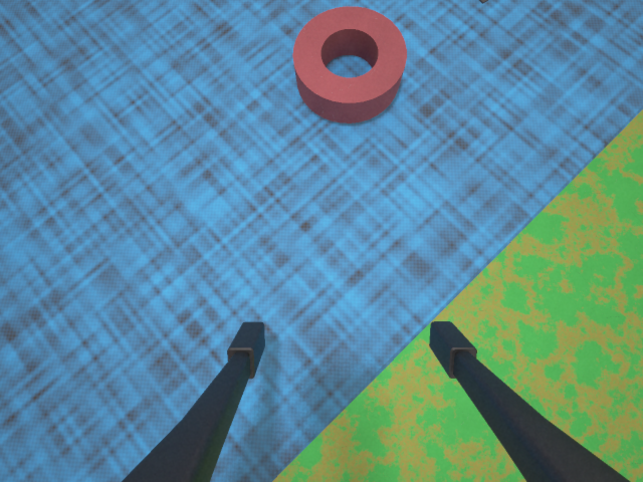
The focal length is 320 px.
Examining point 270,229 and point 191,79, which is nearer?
point 270,229

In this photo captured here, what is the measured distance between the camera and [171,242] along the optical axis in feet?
0.584

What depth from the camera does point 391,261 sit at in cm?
17.2

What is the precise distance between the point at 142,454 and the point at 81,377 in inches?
1.97

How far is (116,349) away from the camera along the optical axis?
6.56 inches

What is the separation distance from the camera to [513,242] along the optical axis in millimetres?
1049

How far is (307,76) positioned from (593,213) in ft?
4.164

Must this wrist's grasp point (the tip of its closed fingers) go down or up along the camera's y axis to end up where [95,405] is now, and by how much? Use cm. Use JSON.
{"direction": "down", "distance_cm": 4.4}

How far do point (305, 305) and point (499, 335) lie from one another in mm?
1027

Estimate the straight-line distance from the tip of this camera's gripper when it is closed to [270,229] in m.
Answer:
0.075

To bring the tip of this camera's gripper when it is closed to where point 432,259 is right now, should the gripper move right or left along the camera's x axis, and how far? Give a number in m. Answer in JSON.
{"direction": "right", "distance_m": 0.049}

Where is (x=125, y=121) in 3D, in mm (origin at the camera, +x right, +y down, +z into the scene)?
(-120, -73, 195)

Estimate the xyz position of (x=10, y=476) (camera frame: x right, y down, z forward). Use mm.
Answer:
(-151, 115, 156)

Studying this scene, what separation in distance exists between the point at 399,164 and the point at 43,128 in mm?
217

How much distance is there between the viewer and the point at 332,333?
0.165 meters

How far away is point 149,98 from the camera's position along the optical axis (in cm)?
19.8

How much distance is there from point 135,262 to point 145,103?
99 millimetres

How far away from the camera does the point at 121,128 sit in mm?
194

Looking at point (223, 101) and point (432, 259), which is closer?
point (432, 259)

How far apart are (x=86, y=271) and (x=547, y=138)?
0.885 ft

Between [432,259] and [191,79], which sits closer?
[432,259]

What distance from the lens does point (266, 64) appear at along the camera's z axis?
0.201 meters

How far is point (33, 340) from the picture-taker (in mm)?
169

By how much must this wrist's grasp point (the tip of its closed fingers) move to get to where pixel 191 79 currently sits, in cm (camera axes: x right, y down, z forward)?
(-9.2, -13.9, 6.8)

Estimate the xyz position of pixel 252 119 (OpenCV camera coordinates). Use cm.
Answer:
(-4.1, -7.3, 19.3)
